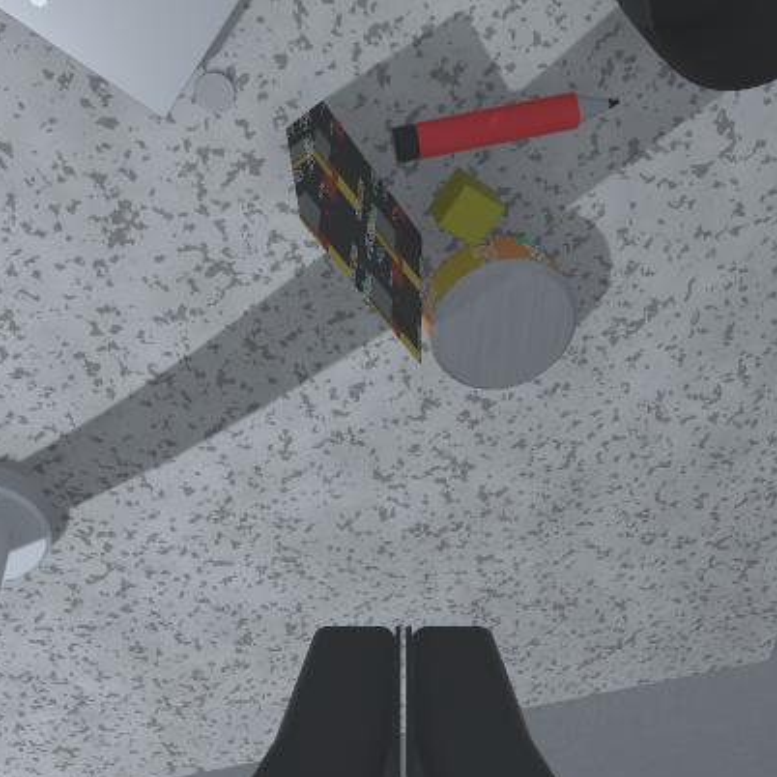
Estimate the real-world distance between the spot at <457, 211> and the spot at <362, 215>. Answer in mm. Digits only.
58
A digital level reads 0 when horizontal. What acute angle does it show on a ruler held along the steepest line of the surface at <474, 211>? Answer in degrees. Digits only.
0
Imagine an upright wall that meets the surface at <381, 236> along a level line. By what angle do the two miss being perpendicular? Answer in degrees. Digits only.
78
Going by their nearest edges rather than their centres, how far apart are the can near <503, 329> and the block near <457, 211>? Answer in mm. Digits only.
7
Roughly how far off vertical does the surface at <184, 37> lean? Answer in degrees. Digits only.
90
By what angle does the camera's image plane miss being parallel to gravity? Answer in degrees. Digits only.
53
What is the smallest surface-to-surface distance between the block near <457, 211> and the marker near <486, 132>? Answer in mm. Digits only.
11
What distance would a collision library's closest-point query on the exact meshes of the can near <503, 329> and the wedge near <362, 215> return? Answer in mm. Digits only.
18
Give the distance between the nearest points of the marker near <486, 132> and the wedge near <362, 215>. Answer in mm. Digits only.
14
